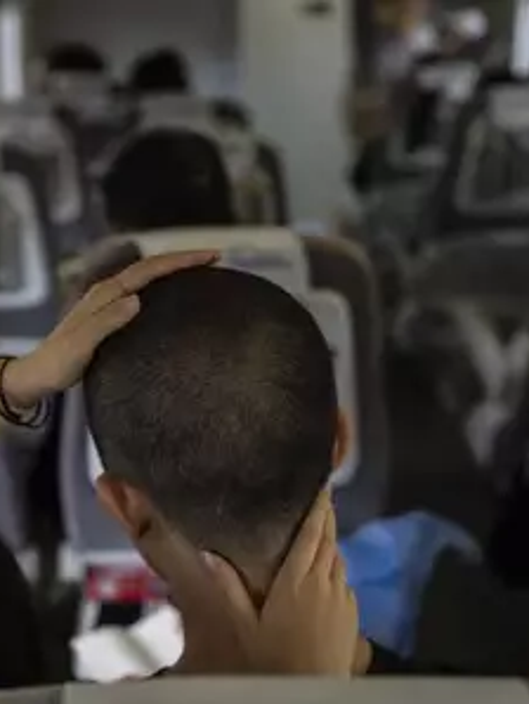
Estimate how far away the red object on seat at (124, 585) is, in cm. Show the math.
Endpoints: (83, 585), (163, 584)
Real size ~ 11.9 cm
Size in the image = sqrt((163 - 83)**2 + (585 - 584)**2) = 80 px
Focal length ~ 1520 px
Distance from the camera = focal length * real size / size in the image = 1520 * 11.9 / 80 = 226.1 cm
